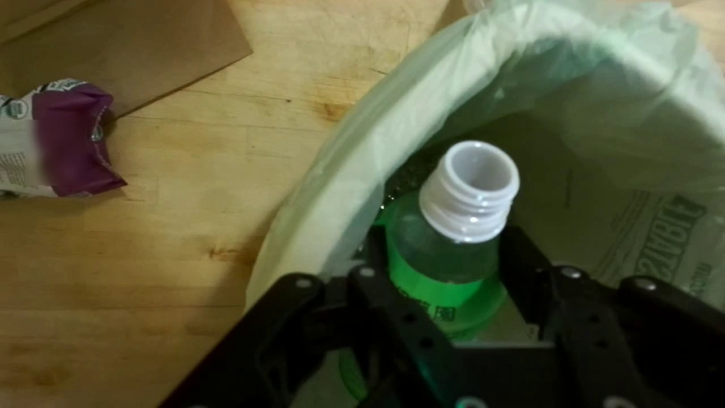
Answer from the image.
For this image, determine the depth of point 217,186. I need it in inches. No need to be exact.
13

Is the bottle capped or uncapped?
Uncapped

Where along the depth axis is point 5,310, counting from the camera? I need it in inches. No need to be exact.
13

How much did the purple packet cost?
Can't tell from the photo

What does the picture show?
A black gripper is at a green-labelled bottle inside a lined bin on a wooden surface, with a purple and white packet nearby.

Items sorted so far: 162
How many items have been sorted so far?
So far, 162 items have been sorted.

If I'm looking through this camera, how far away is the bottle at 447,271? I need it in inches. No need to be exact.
6

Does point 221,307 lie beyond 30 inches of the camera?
No

